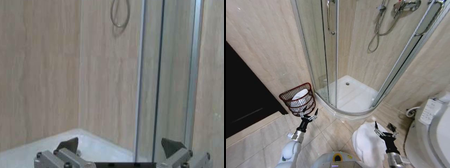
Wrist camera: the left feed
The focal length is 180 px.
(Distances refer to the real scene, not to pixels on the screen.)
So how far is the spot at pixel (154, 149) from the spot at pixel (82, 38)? 73.8 centimeters.
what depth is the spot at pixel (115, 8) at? 95.1 centimeters.
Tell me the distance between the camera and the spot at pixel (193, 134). 71.7 centimeters.
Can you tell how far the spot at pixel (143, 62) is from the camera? 49.8 centimeters.
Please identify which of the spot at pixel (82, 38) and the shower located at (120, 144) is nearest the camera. The shower located at (120, 144).
